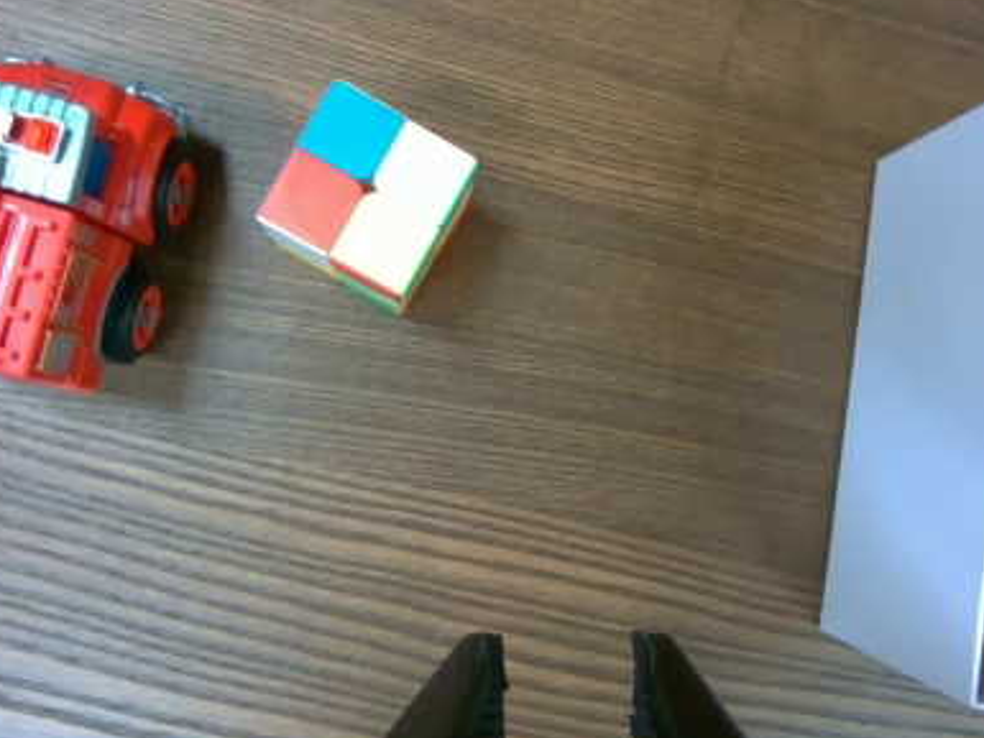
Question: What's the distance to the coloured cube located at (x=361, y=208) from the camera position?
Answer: 249 mm.

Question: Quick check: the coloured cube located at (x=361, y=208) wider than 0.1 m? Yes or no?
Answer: No.

